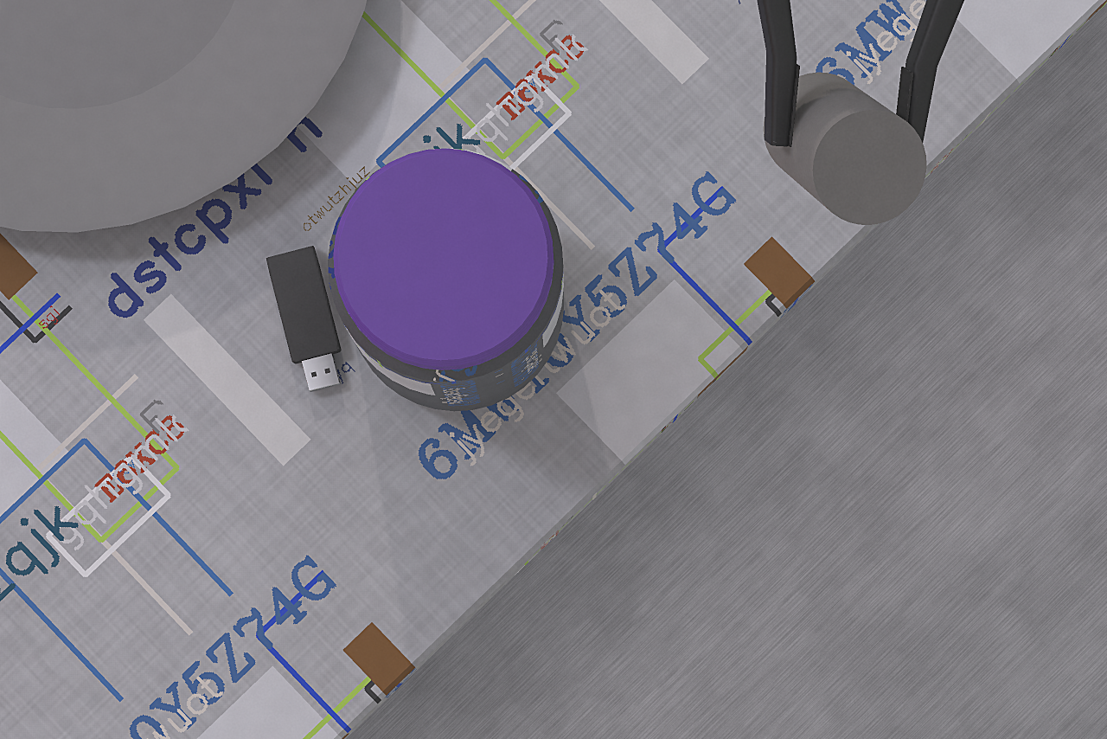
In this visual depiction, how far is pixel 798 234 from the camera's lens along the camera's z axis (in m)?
1.223

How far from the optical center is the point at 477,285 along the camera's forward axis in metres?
1.085

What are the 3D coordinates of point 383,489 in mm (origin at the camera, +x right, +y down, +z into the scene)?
(-64, 45, 1213)

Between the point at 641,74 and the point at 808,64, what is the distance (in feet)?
0.210

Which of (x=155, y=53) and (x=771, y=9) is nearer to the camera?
(x=771, y=9)

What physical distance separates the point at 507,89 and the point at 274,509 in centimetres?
18.3

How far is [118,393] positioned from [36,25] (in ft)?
0.475

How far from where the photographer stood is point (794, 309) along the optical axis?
2.170m

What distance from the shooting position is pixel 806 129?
2.868 feet

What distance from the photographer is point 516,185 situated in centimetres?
108.9

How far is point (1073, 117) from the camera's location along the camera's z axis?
2.183 m

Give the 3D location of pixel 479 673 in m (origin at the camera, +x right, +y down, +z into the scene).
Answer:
(-0.049, 0.203, 2.145)

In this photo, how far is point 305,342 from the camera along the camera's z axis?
1.212 m

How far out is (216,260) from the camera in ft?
4.012

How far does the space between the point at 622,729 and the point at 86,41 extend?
1.008 meters

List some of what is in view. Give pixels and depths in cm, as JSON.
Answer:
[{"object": "cylinder", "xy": [852, 151], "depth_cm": 86.0}]

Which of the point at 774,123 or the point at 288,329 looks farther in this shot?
the point at 288,329

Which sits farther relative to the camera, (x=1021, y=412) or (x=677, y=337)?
(x=1021, y=412)
